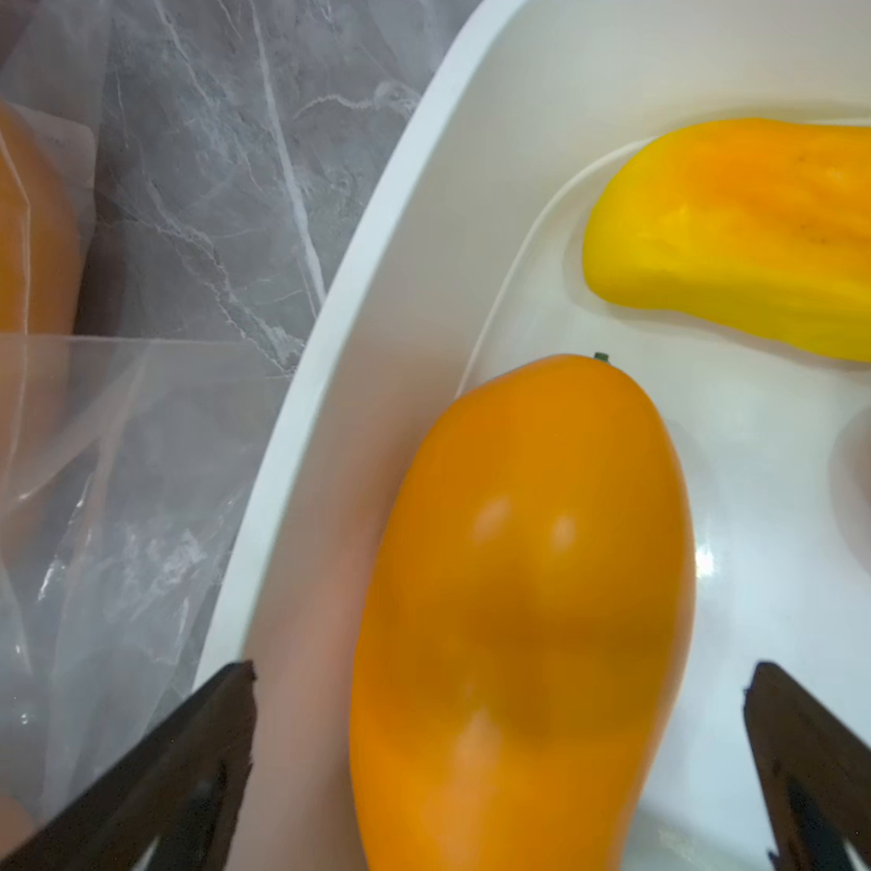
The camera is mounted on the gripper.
Question: Say how far the tool tip is from the smooth orange mango @ (529, 605). Use mm. No need to be exact.
Answer: around 25 mm

